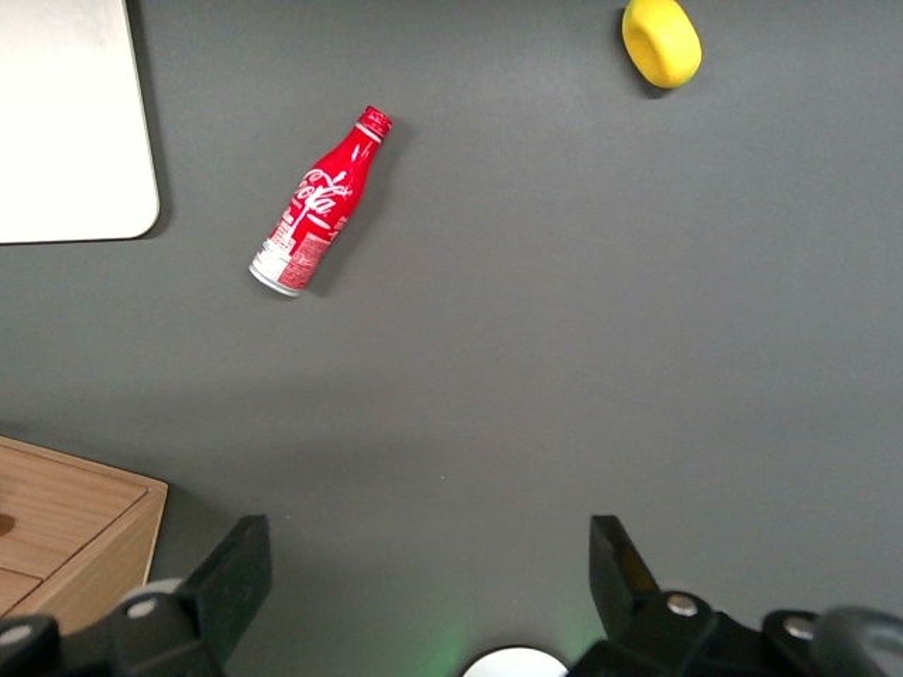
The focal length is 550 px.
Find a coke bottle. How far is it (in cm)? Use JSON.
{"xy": [328, 196], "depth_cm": 47.8}
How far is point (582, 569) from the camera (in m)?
0.624
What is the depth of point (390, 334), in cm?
55.5
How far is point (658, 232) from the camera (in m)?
0.541
